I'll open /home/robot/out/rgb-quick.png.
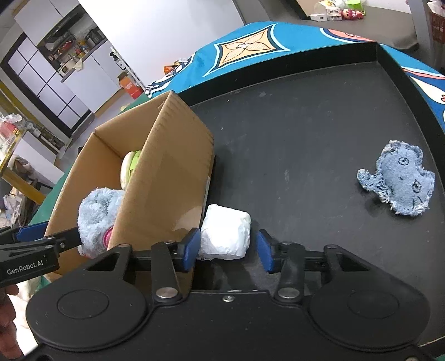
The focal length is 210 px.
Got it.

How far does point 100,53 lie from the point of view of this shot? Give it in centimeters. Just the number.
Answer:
171
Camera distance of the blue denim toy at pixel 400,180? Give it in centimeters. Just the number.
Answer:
12
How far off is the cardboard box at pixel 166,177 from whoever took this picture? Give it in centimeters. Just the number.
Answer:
15
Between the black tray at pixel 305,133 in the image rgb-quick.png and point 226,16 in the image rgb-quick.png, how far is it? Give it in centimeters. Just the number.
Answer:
154
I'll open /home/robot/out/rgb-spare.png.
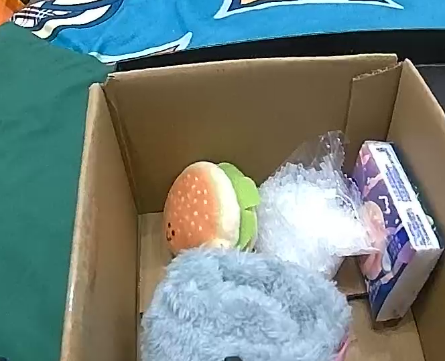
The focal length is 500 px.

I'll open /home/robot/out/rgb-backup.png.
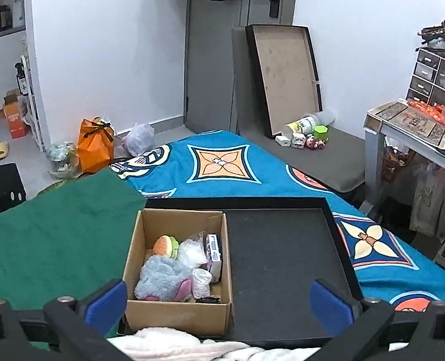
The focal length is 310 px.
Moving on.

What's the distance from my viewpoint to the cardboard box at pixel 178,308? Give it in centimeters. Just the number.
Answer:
38
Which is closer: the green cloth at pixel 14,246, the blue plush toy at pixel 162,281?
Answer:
blue plush toy
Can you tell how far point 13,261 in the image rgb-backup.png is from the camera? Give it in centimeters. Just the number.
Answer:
53
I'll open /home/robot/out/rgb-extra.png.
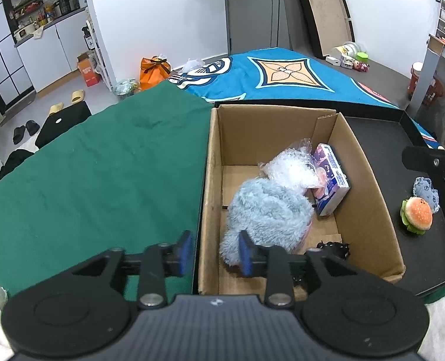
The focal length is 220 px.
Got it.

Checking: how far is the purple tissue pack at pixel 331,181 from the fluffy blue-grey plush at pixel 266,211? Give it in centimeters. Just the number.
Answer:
9
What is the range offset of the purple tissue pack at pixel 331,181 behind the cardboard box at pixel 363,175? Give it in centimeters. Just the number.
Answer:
3
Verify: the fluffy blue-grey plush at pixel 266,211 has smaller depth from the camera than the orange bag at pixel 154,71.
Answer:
Yes.
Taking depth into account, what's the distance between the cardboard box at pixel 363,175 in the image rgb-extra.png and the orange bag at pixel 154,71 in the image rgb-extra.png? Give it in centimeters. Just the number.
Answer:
127
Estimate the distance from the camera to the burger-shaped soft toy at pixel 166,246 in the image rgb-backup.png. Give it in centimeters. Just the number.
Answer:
53
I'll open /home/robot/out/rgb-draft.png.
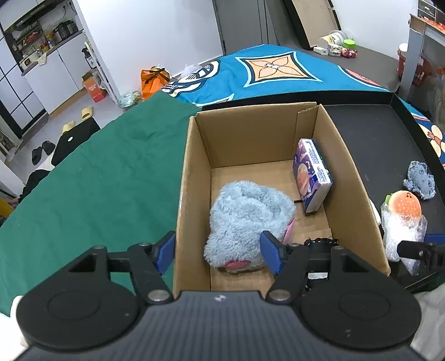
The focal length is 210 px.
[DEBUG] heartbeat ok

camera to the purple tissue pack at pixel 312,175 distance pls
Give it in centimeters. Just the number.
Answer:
20
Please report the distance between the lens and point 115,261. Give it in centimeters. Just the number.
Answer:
8
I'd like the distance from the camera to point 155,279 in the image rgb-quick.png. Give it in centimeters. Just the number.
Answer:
6
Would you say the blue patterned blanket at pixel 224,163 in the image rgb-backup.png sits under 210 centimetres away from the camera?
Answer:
Yes.
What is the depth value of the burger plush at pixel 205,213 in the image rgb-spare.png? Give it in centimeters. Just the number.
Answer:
23
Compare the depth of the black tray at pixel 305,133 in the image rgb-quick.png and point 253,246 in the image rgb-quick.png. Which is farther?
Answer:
black tray at pixel 305,133 in the image rgb-quick.png
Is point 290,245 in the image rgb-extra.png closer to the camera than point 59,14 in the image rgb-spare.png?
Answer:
Yes.
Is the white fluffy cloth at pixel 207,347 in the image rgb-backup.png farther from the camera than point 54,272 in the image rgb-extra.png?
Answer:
Yes.
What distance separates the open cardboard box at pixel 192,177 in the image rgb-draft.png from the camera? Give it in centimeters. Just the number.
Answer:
19
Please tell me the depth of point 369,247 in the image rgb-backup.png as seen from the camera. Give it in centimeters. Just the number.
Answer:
62
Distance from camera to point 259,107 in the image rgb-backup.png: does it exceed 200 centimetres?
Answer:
No.
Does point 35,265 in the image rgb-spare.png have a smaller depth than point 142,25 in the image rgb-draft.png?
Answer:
Yes.
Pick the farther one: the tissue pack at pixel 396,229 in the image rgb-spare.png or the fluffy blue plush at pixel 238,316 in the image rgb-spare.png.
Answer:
tissue pack
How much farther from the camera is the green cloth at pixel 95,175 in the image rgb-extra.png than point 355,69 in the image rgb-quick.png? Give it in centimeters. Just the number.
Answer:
11
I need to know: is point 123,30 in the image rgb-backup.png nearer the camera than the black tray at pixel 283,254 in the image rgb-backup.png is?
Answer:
No.
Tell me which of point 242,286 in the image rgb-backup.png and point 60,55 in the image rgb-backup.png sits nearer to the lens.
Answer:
point 242,286 in the image rgb-backup.png
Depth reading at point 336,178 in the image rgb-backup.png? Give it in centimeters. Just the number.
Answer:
89
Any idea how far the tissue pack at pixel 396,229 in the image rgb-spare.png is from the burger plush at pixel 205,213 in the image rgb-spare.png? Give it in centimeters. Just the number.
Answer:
9
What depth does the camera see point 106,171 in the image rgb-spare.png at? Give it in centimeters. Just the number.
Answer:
21
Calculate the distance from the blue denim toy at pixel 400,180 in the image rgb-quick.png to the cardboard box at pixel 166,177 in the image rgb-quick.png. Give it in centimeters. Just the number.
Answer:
18
